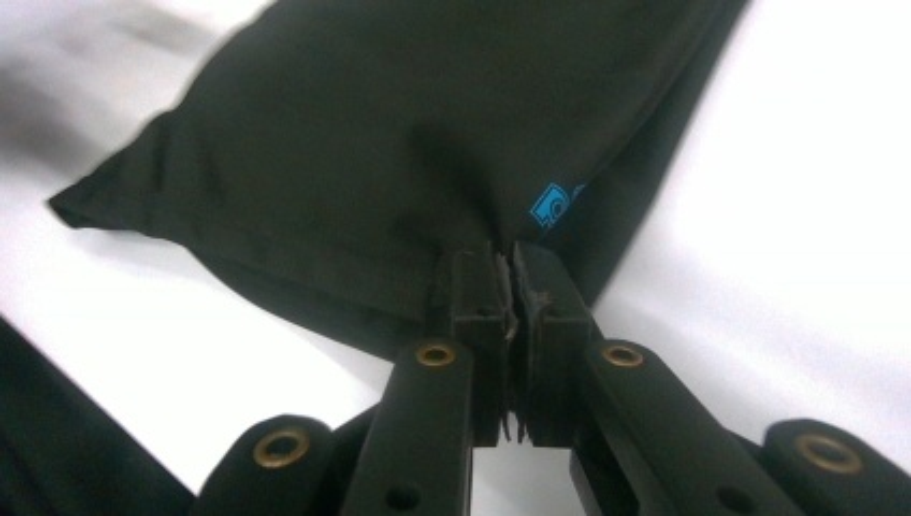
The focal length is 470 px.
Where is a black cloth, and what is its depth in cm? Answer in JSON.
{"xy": [389, 134], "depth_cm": 17.7}
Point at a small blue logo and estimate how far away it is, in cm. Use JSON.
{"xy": [551, 205], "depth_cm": 14.8}
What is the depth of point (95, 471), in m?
0.178
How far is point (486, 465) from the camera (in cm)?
14.4
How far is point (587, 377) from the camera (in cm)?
6.9
